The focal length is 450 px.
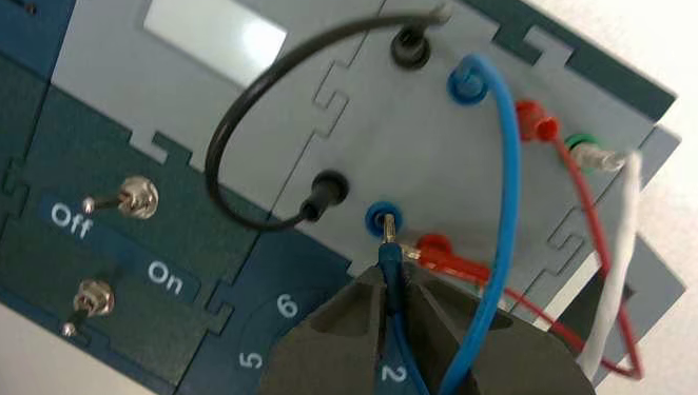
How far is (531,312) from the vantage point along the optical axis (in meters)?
0.166

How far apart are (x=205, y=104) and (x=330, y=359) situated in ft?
0.399

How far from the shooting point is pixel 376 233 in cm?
16.9

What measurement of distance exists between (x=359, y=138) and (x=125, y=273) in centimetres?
11.6

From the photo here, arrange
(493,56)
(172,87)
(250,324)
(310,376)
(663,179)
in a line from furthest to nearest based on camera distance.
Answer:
1. (663,179)
2. (250,324)
3. (172,87)
4. (493,56)
5. (310,376)

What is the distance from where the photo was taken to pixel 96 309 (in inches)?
7.60

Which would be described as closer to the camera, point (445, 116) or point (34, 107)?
point (445, 116)

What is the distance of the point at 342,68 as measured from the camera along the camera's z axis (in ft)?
0.514

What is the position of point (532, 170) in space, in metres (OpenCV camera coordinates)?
(0.065, -0.010, 0.155)

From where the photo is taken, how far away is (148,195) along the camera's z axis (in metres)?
0.180

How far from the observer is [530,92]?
14.8 centimetres

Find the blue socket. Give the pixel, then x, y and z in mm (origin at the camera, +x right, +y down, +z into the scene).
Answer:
(384, 218), at (13, 8, 166)

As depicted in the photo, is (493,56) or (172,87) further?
(172,87)

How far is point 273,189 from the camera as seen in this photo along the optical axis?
0.173m

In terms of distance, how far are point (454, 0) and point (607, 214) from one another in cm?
9.1

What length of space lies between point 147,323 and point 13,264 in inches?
2.57

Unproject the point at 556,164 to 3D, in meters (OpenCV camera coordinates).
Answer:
(0.072, -0.011, 0.153)

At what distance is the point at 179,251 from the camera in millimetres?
187
